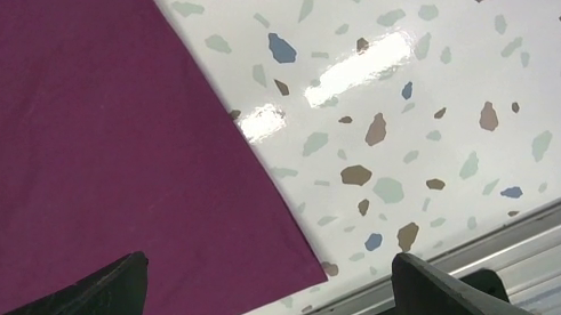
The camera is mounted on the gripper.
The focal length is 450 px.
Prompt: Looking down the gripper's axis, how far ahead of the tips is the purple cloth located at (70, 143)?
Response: 0.141 m

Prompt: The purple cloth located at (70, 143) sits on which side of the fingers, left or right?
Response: left

